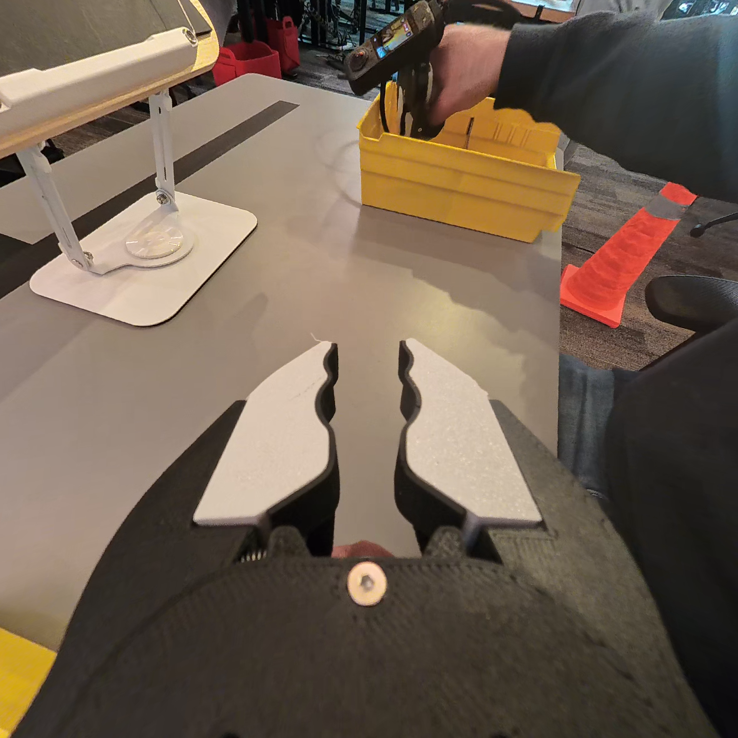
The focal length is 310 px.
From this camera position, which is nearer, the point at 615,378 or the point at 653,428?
the point at 653,428

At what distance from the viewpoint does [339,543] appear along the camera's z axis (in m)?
0.23

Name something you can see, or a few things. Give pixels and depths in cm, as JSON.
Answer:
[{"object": "dark sleeve", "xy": [623, 92], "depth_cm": 30.7}]

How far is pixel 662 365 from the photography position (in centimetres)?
27.3

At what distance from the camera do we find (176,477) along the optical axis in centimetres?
7.0

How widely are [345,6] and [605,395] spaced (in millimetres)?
5659

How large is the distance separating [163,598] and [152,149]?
69.5cm

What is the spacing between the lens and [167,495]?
6.7 cm

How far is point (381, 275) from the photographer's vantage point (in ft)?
1.30

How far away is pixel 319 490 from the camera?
0.07 metres

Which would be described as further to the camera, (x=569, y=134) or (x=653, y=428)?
(x=569, y=134)

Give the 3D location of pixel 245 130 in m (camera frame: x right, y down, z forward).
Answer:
(-0.232, -0.447, 0.581)

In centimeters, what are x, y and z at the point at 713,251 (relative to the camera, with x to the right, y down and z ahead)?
(201.5, -68.4, 181.1)

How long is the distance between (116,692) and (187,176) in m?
0.61

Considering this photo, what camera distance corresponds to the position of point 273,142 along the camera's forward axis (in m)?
0.56

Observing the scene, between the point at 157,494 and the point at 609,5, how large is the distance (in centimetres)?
219.9

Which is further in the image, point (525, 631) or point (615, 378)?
point (615, 378)

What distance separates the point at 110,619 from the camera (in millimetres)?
49
